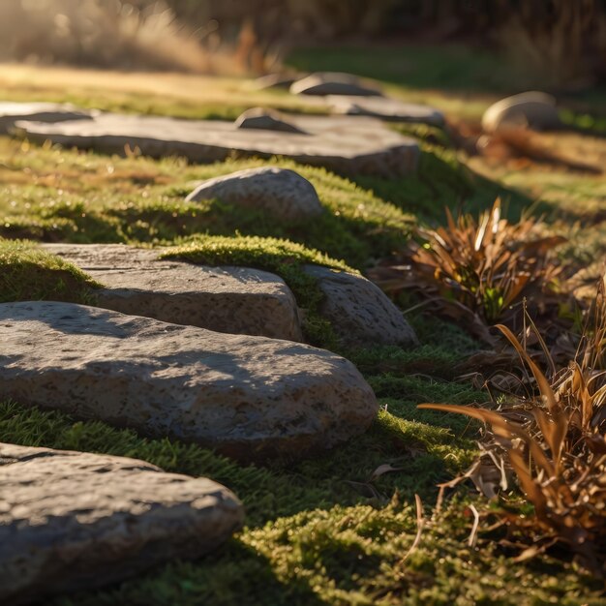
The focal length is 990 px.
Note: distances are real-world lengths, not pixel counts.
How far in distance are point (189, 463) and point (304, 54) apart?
67.1 feet

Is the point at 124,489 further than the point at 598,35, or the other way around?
the point at 598,35

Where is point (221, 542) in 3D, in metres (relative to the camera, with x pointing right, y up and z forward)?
(-0.23, -0.67, 2.79)

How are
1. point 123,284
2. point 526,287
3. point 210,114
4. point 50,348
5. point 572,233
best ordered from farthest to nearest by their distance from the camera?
point 210,114
point 572,233
point 526,287
point 123,284
point 50,348

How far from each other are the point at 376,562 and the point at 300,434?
622mm

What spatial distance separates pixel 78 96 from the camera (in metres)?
10.4

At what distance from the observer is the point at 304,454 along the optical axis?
3.42m

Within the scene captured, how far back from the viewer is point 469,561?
2844 millimetres

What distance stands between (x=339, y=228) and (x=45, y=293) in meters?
2.12

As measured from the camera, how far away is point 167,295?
425 cm

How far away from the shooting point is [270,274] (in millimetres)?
4590

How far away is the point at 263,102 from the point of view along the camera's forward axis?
1127 cm

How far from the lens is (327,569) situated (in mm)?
2801

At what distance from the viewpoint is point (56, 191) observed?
618 centimetres

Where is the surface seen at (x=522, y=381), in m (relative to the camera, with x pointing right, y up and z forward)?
(0.88, -0.32, 4.00)

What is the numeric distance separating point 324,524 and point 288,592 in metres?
0.37

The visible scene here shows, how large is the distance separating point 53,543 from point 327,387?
1218mm

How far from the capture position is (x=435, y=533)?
9.81 feet

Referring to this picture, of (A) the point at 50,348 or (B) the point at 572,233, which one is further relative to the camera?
(B) the point at 572,233

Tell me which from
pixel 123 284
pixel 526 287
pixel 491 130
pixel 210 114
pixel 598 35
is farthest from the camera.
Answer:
pixel 598 35

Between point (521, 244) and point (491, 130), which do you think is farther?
point (491, 130)

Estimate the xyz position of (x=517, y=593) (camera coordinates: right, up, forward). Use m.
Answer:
(0.58, -0.79, 2.69)

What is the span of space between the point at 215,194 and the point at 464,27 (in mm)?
21190
